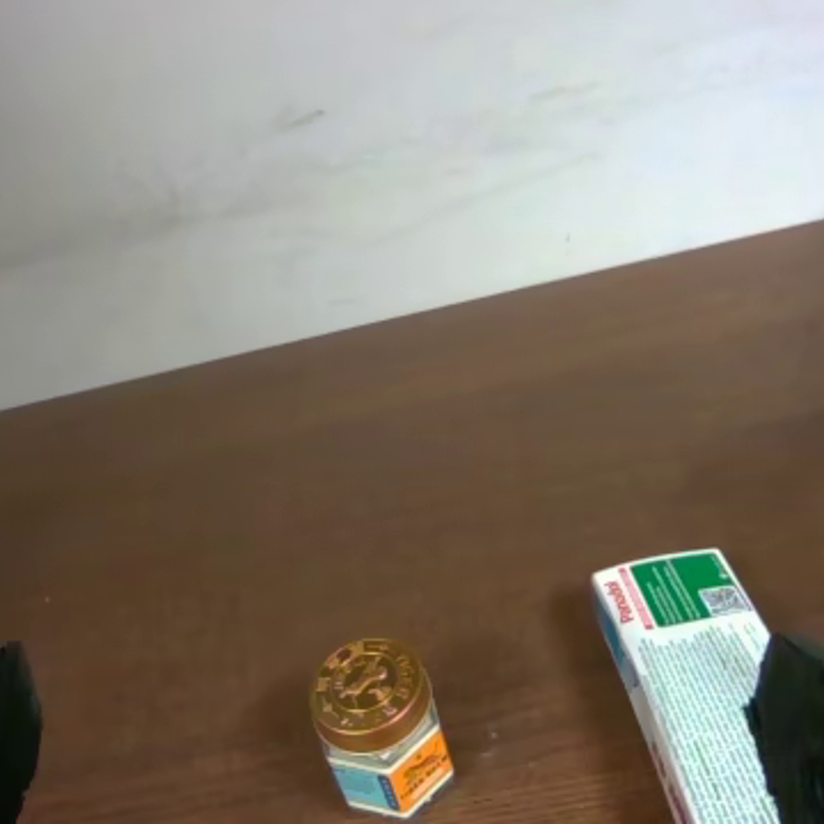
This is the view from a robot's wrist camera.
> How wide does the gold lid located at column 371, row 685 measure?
~3.9 centimeters.
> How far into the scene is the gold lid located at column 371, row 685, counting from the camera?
~24.1 centimeters.
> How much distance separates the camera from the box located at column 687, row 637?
~25.8 centimeters.
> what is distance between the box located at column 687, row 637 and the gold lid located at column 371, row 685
~11.1 centimeters.
